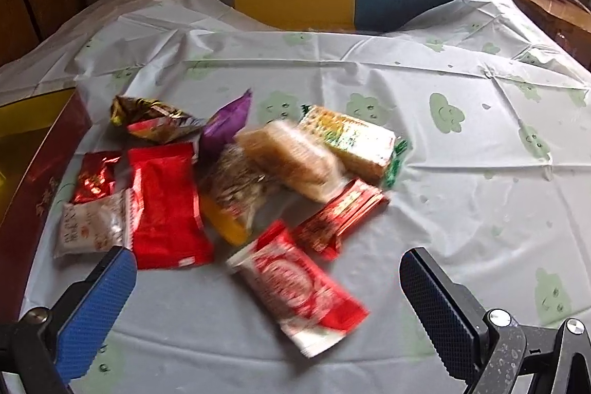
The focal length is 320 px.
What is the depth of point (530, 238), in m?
0.199
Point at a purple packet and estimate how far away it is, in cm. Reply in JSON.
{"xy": [226, 124], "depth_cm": 24.7}
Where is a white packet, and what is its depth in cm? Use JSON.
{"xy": [90, 226], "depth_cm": 21.7}
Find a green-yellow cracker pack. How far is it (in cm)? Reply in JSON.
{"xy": [347, 134], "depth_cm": 27.6}
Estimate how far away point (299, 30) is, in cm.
86.6
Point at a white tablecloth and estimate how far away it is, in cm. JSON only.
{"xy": [476, 208], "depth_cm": 22.9}
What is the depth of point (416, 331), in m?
0.168
